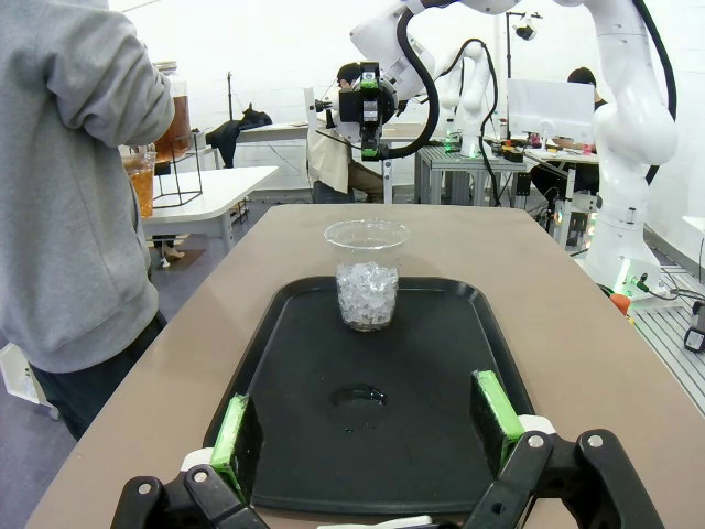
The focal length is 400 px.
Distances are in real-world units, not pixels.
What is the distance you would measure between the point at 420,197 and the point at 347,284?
242.7cm

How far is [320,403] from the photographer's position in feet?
1.126

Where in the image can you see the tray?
(452, 332)

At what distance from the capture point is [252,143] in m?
3.530

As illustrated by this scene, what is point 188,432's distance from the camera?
309 mm

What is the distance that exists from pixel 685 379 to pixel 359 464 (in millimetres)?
559

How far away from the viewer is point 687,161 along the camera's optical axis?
209.9 cm

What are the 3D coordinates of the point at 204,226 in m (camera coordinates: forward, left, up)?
(0.981, 0.385, 0.116)

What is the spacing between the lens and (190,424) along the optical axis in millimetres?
318

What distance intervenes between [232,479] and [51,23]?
1.553ft

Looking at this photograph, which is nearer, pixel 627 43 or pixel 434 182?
pixel 627 43

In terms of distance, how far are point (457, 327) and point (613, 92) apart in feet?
1.875

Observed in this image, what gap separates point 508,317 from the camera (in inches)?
18.24

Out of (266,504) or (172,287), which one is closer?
(266,504)

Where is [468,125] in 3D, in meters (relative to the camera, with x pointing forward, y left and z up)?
(2.219, -0.693, 0.877)

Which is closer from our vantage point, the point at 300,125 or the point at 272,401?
the point at 272,401

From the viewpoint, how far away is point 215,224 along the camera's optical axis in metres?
1.022

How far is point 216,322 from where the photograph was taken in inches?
18.51
